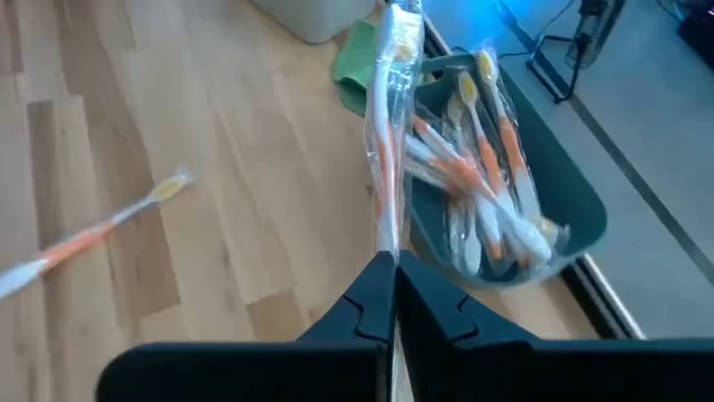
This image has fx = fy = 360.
Q1. Checking: how far is point (x=104, y=180) from the dark bin near (x=558, y=190)?
A1. 39.4 cm.

Q2. Estimate the distance between the camera and point (x=247, y=24).
A2. 41.9 cm.

Q3. At what distance from the camera does the dark bin near (x=558, y=190) appear?
A3. 31.4 cm.

Q4. Give me the depth of point (x=547, y=299).
A4. 32.6 cm.

Q5. How far apart are point (x=247, y=24) and point (x=311, y=128) in real space, point to point?
A5. 16.5 cm.

Q6. Now determine: point (x=222, y=39) or point (x=104, y=180), which is farther from the camera?
A6. Point (x=222, y=39).

